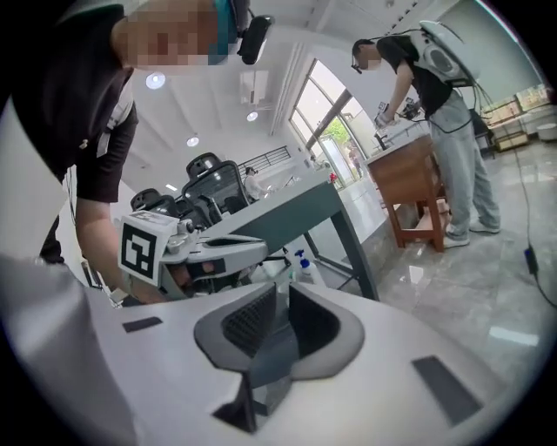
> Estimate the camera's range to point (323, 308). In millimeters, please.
Its depth is about 64 mm.
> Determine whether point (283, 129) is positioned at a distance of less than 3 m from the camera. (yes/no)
no
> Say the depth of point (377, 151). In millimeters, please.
I'd say 2622 mm.
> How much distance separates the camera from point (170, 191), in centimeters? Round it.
Roughly 512 cm from the viewpoint.
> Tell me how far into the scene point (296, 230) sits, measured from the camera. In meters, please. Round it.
Depth: 0.29 m.
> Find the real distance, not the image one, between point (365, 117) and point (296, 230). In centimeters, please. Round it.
About 442 cm, straight-line.
